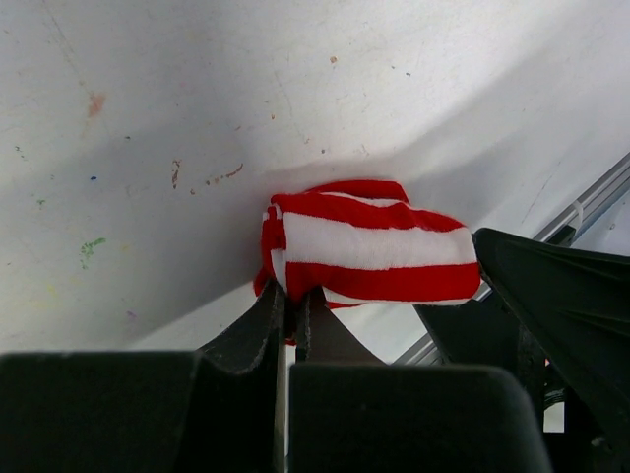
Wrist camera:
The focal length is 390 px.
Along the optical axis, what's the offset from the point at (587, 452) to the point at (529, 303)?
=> -21mm.
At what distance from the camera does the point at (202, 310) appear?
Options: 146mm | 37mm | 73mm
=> 146mm
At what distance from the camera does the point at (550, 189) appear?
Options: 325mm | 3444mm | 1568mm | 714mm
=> 325mm
